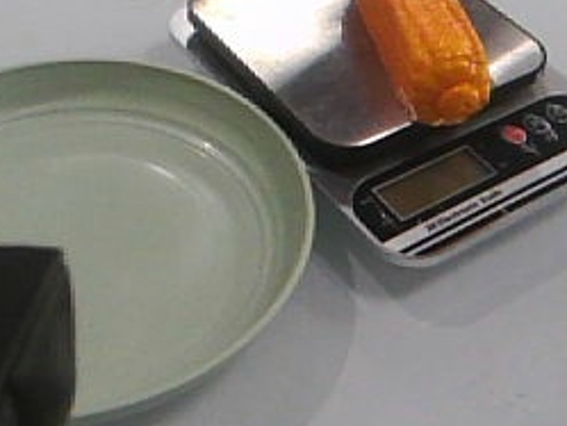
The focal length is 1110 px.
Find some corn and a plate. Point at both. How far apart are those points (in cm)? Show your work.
Corn: at (431, 51), depth ≈ 47.1 cm
Plate: at (169, 190), depth ≈ 49.0 cm
Offset across the image ≈ 12.9 cm
Depth offset = 49.0 - 47.1 = 1.9 cm
Total distance = √(offset across the image² + depth offset²) = √(12.9² + 1.9²) = 13.0 cm
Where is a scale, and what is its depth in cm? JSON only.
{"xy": [281, 30], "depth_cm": 53.8}
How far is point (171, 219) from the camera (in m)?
0.476
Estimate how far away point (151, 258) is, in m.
0.460
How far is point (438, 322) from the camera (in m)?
0.451
